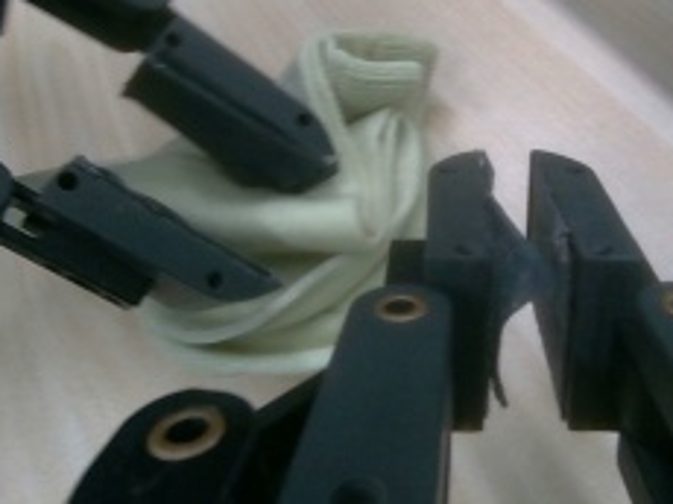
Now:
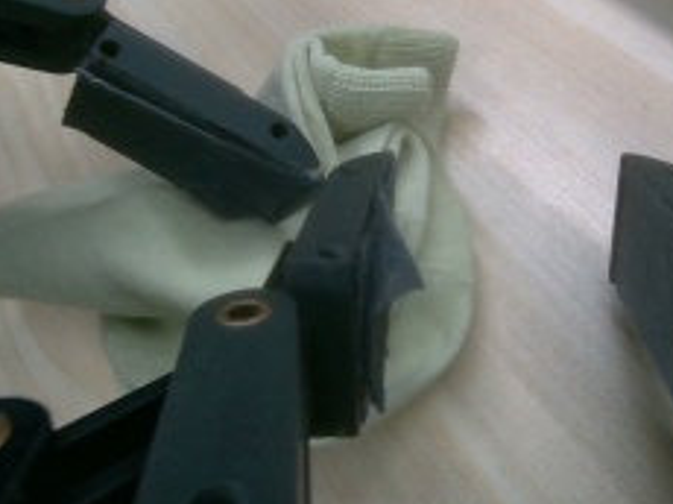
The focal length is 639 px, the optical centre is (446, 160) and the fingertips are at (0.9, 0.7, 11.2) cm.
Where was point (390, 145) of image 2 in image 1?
[389, 126]
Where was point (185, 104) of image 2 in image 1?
[230, 91]
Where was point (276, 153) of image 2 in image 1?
[301, 139]
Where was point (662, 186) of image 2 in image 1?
[557, 182]
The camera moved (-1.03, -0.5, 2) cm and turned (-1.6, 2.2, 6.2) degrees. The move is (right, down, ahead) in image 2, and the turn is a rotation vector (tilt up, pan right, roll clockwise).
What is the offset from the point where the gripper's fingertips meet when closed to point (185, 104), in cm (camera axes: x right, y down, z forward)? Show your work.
Same point in image 1: (230, 91)
Lens distortion: small
With the camera's turn undone = (230, 91) rotated by (1.6, -2.2, -6.2) degrees = (194, 97)
Disparity in x = 194 - 185 = 9 px, too small to triangulate
Depth by eye ≈ 8.8 cm
Right of the camera = (x - centre x) × depth / focal length = (185 - 446) × 8.8 / 639 = -3.6 cm
Down from the camera = (y - centre y) × depth / focal length = (104 - 160) × 8.8 / 639 = -0.8 cm
Offset = (right, down, depth) - fingertips = (-3.6, -0.8, 8.8) - (0.9, 0.7, 11.2) = (-4.5, -1.5, -2.4) cm
Between the fingers? no
